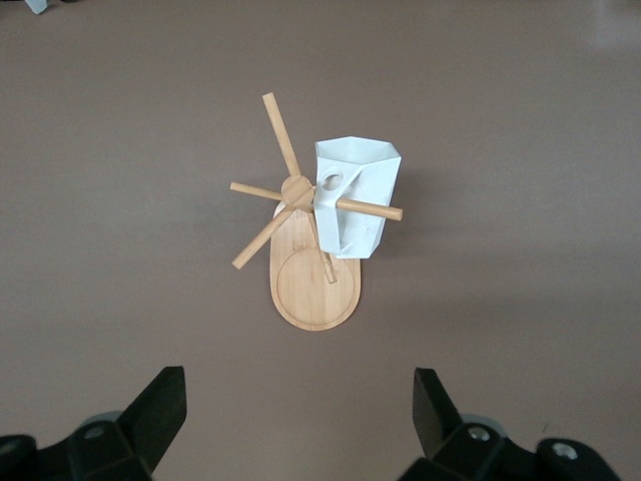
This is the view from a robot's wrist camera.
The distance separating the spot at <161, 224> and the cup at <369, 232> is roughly 38.8 cm.
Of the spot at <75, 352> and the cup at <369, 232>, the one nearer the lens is the cup at <369, 232>.
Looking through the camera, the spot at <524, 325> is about 59.4 cm away.
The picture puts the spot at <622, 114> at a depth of 57.4 cm.
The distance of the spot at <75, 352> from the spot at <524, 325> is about 70.6 cm.
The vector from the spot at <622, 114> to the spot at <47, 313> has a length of 93.4 cm.
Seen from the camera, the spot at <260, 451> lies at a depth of 61.4 cm.
